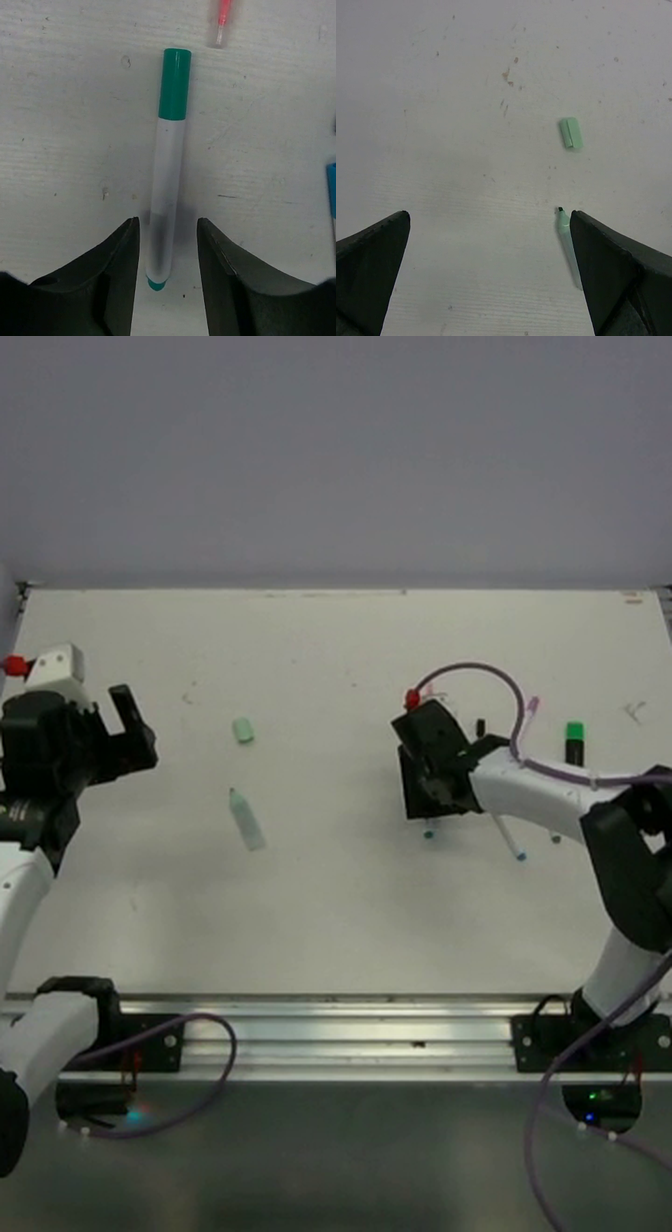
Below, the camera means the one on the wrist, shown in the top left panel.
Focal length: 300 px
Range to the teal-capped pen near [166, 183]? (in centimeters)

Somewhere near 15.3 centimeters.

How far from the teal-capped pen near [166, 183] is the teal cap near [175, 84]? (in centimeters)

Roughly 4.9 centimeters in a straight line.

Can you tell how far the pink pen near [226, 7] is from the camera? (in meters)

The pink pen near [226, 7] sits about 0.131 meters away.

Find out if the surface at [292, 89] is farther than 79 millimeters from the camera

Yes.

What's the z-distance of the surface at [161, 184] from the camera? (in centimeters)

Close to 15.4 centimeters.

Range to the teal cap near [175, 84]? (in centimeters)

13.5 centimeters from the camera.

